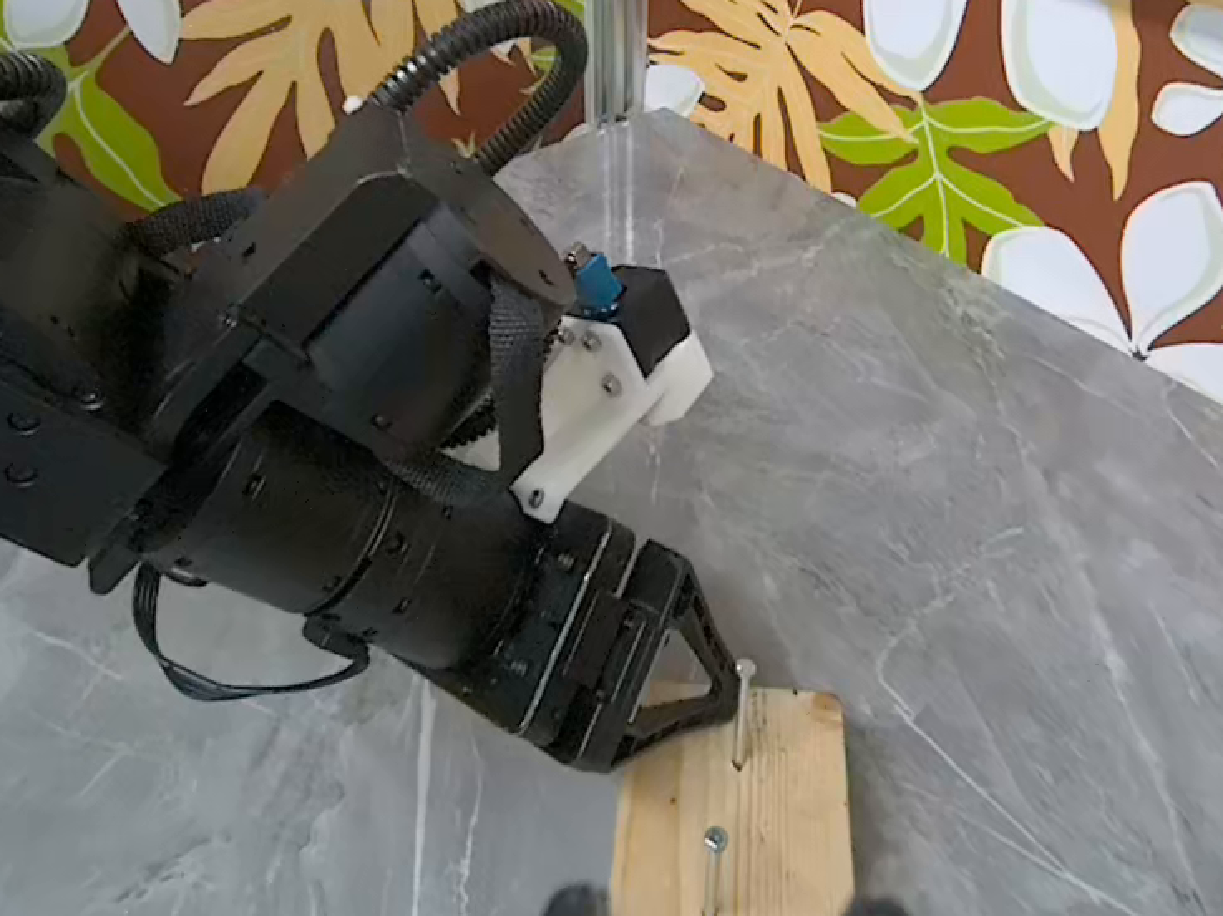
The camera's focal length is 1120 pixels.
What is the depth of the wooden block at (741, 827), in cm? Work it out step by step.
Real size ~ 7.7 cm
Edge pixels: (616, 835), (848, 822)
Size in pixels = sqrt((848 - 616)**2 + (835 - 822)**2) = 232 px
Depth = focal length * real size / size in pixels = 1120 * 7.7 / 232 = 37.2 cm
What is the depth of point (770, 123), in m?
0.856
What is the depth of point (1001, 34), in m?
0.687
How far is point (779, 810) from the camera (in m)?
0.376
